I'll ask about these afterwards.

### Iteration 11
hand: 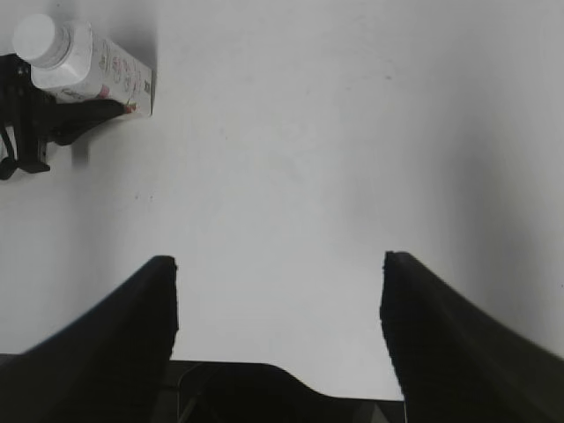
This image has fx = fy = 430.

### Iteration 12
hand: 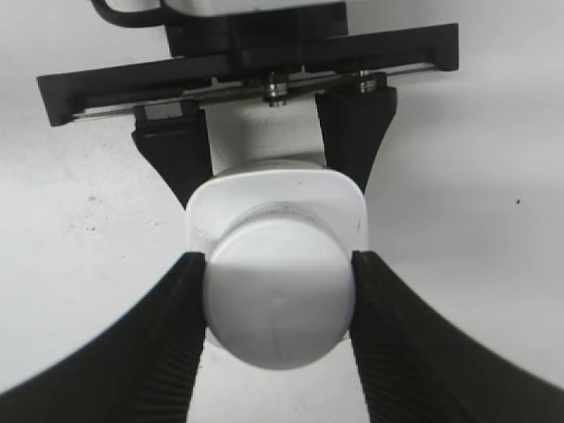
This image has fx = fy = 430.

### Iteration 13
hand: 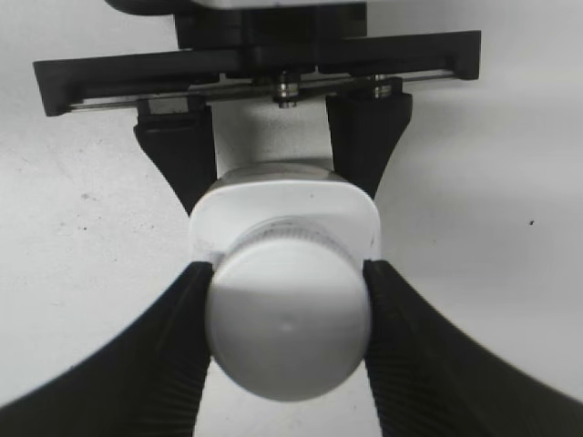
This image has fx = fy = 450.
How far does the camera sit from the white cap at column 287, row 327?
approx. 10cm
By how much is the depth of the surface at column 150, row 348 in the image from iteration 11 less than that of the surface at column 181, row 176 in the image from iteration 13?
5cm
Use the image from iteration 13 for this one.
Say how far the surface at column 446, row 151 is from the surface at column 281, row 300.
approx. 16cm
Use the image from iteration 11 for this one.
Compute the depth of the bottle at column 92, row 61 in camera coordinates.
approx. 34cm
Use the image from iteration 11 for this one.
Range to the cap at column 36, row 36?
approx. 33cm
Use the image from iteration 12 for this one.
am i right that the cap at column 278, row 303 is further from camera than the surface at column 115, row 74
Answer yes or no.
no
